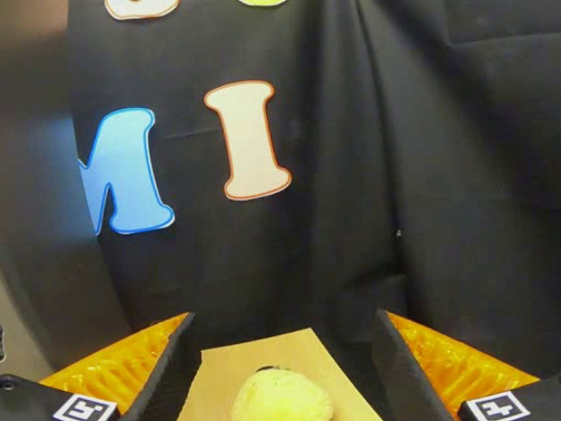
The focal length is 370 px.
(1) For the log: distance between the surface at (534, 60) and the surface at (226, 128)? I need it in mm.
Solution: Estimated: 677 mm.
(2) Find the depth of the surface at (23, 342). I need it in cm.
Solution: It's roughly 24.7 cm from the lens.
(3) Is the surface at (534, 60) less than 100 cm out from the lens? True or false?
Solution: True.
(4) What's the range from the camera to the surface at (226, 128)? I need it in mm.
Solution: Looks like 787 mm.
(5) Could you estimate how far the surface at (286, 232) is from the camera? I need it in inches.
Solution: Its depth is about 34.3 in.
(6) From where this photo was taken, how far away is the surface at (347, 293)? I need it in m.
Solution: Close to 0.911 m.
